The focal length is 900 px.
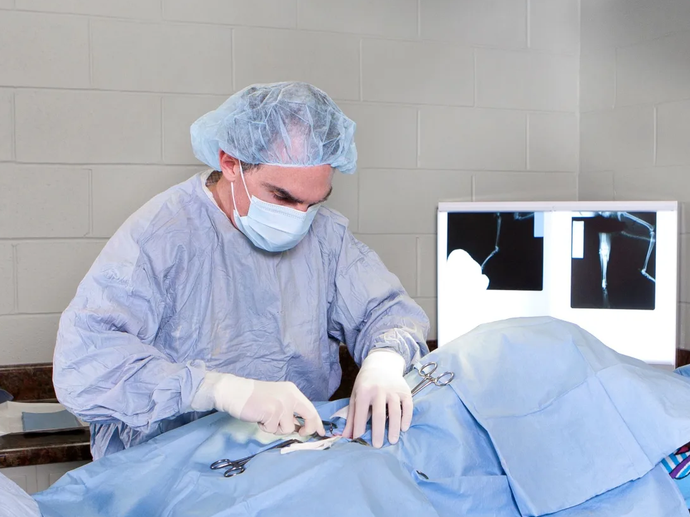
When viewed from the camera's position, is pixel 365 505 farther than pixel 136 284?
No

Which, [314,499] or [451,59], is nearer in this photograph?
[314,499]

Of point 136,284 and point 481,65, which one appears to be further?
point 481,65

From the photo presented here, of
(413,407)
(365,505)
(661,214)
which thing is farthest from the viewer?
(661,214)

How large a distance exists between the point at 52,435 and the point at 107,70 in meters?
1.01

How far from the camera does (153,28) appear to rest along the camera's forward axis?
2.64 metres

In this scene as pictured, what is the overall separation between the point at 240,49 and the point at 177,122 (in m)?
0.29

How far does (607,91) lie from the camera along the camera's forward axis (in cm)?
298

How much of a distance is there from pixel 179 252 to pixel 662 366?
1495 millimetres

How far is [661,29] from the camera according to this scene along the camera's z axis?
2.74 meters

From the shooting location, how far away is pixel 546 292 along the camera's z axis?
274cm

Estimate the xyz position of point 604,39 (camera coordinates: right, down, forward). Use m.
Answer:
(0.88, -0.75, 2.99)

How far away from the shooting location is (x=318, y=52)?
2.80 meters

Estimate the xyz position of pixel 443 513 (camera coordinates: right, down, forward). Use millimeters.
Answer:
(152, 395, 1385)

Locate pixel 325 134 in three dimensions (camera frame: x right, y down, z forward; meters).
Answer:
(-0.04, -0.24, 1.79)

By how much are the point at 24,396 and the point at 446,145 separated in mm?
1471

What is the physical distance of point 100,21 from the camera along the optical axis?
259 centimetres

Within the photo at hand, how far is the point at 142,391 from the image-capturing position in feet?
5.16

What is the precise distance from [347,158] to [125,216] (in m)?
0.98

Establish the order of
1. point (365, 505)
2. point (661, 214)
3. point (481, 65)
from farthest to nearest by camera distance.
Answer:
point (481, 65)
point (661, 214)
point (365, 505)

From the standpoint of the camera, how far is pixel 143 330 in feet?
5.65

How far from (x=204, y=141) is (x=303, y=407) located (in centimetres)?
66

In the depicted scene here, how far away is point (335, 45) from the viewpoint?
9.24 ft
